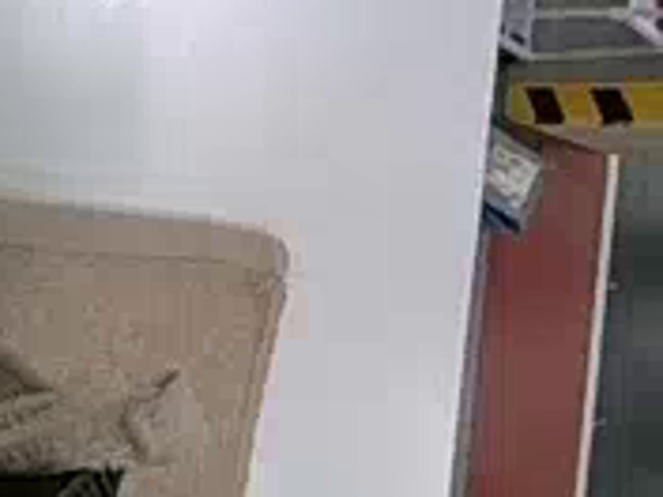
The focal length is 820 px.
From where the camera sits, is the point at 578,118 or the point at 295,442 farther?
the point at 578,118

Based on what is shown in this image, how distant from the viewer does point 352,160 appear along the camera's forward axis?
416mm

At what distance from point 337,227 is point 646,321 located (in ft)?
10.93

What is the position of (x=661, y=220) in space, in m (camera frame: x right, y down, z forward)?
(1.466, -0.122, 3.460)

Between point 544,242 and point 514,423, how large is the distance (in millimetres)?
573

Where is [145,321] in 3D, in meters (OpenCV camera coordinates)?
(-0.069, 0.028, 0.328)

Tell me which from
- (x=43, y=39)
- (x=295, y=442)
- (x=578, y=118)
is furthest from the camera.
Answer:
(x=578, y=118)

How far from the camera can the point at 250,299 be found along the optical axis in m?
0.36

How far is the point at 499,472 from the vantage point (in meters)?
2.46

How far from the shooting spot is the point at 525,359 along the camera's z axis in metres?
2.52

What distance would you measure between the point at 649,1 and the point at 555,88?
0.43 metres

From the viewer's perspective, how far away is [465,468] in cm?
228.2

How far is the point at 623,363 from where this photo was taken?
324.6 cm

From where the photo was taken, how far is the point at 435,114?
460 millimetres

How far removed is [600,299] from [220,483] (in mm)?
2801

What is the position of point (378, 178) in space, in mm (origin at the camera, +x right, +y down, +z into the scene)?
(26, -37, 431)

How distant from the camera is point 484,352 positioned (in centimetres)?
231.7

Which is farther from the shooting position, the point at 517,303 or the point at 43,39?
the point at 517,303

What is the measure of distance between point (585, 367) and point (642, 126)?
122.3 cm

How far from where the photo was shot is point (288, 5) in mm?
375

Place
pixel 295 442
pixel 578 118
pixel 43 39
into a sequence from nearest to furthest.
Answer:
pixel 43 39, pixel 295 442, pixel 578 118

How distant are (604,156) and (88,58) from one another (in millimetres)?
2806
